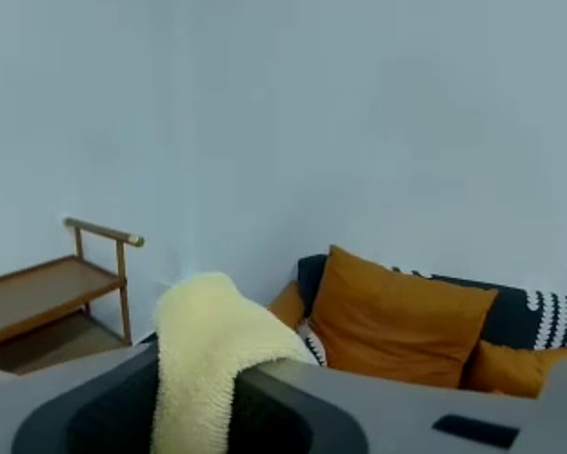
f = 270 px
By my estimate, the cloth near x=208, y=447 is 79 millimetres from the camera.
Measured from the camera, the farther of the spot at x=28, y=111 and the wooden rack near x=4, y=300 is the spot at x=28, y=111.
Depth comparison of the spot at x=204, y=97 and the spot at x=297, y=20: the farther is the spot at x=204, y=97.
The distance between the lens and the spot at x=35, y=298 is 471 millimetres.
